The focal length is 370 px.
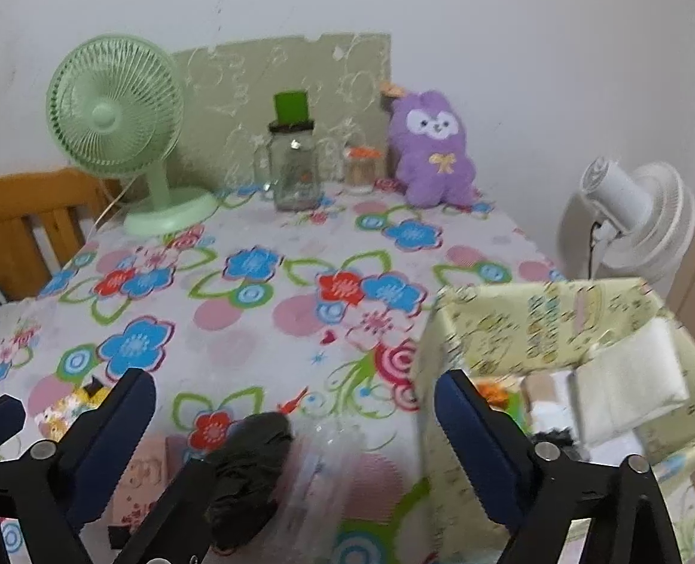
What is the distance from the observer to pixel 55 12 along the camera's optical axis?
40.7 centimetres

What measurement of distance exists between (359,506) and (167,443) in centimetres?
14.9

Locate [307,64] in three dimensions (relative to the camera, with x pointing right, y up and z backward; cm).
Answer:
(-5.9, 38.7, -57.2)

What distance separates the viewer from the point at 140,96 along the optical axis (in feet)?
1.236

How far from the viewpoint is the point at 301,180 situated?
1.794 ft

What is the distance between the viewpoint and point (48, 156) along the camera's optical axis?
0.577 metres

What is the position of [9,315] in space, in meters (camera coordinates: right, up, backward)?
(-0.660, -0.074, -0.499)

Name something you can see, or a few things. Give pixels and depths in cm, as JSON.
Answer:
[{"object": "flowered cloth", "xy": [249, 315], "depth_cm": 36.5}, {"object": "pale yellow patterned fabric box", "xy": [566, 321], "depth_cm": 24.4}]

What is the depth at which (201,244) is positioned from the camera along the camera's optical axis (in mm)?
495

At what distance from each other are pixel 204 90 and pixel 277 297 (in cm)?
45.0

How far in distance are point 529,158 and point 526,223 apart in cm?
15.9

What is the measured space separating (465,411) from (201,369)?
26.4 centimetres

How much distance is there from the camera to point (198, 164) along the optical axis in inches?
25.66

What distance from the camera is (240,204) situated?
0.613m

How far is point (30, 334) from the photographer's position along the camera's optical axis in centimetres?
32.0

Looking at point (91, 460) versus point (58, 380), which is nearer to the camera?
point (91, 460)

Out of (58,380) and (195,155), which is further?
(195,155)

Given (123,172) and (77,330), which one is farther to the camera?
(123,172)
